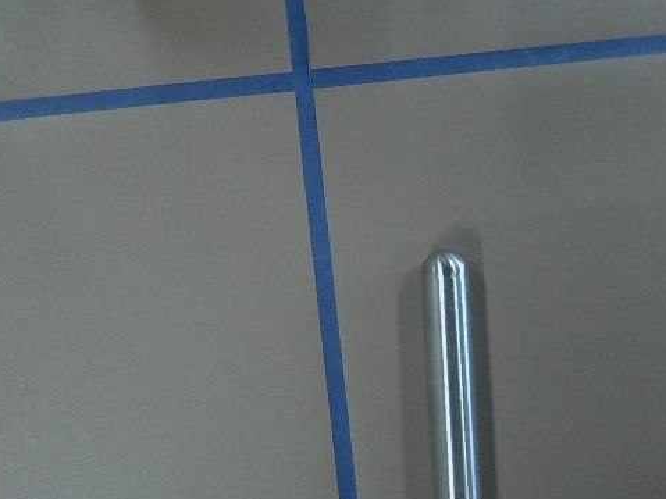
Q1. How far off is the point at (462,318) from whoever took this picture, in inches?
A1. It's roughly 13.2 in from the lens.

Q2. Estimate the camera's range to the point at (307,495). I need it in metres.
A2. 0.350 m or so.

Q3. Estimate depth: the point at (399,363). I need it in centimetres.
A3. Looks like 34.7 cm.

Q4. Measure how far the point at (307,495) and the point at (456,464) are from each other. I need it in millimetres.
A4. 83 mm or so.

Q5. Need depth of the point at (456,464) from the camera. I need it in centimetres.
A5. The camera is 33.6 cm from the point at (456,464).

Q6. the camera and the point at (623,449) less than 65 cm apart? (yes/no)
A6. Yes

